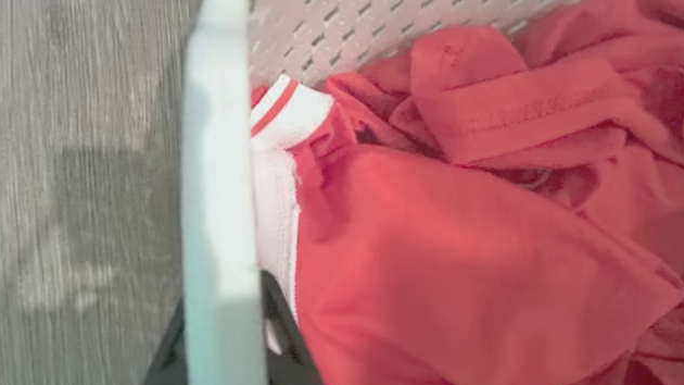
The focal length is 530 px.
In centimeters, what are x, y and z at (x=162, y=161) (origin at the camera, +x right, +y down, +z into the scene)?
(-7.9, -1.4, 22.9)

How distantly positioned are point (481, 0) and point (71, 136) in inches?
6.70

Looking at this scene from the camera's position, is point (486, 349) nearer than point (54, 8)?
Yes

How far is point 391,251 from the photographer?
189mm

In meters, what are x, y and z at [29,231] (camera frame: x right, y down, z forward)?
(-0.130, 0.016, 0.204)

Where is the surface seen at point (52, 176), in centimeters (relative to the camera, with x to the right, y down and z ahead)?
(-12.2, -0.7, 21.1)

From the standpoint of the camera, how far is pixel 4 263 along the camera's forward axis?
0.199 m

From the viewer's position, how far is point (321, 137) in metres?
0.201

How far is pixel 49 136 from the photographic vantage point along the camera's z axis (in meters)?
0.213

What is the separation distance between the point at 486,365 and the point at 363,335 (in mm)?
47

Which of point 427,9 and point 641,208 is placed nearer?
point 427,9

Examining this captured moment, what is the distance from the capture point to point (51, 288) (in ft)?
0.670

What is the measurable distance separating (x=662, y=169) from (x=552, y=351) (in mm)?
82

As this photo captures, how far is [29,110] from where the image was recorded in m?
0.211

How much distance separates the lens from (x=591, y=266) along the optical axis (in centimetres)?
20.8

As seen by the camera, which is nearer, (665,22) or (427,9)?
(427,9)

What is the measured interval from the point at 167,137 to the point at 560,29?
162 mm

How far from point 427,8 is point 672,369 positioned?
17.2cm

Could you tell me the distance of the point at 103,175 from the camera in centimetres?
21.8

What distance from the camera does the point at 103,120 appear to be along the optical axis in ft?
0.728
